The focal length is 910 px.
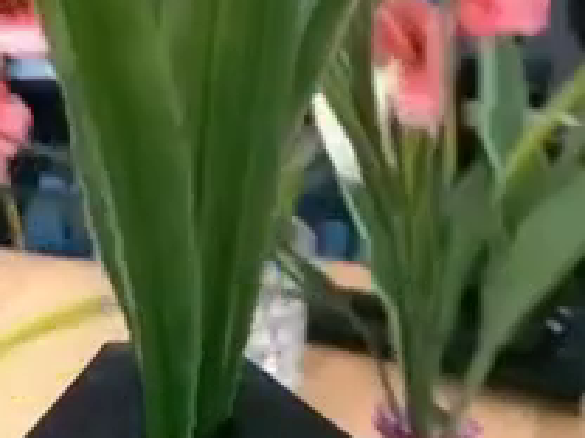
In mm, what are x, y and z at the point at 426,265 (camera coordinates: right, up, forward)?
(37, -14, 286)

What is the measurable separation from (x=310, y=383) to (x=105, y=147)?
59.1 cm

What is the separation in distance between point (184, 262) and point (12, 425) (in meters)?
0.24

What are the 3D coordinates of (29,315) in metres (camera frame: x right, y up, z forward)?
(-0.108, -0.040, 0.365)

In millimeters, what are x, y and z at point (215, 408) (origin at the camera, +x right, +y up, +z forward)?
(-7, -18, 86)

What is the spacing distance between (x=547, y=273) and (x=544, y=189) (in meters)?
0.03

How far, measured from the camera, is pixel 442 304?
29.1 centimetres

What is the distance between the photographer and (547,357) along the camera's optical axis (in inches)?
26.59

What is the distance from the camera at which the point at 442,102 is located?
0.26 metres

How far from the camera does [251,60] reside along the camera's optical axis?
0.264ft

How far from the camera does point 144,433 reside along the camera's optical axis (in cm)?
8.1

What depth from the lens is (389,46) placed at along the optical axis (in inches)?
9.82

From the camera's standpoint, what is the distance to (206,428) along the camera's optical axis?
8.9 centimetres

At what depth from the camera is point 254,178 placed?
0.08 metres

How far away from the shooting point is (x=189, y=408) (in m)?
0.09
